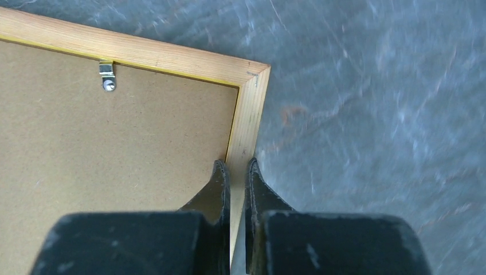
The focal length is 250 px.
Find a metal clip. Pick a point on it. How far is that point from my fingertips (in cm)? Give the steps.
Where the fingertips would meet: at (239, 166), depth ≈ 15.0 cm
Metal clip: at (106, 74), depth ≈ 14.5 cm
Forward = object depth − fingertip depth = 14.5 − 15.0 = -0.5 cm
Right of the fingertips ≈ -7.8 cm
Down from the fingertips ≈ -5.5 cm
Total distance = √(forward² + right² + down²) = √((-0.5)² + (-7.8)² + (-5.5)²) = 9.6 cm
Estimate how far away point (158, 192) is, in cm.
15.8
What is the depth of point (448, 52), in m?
0.170
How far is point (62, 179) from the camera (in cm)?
15.3
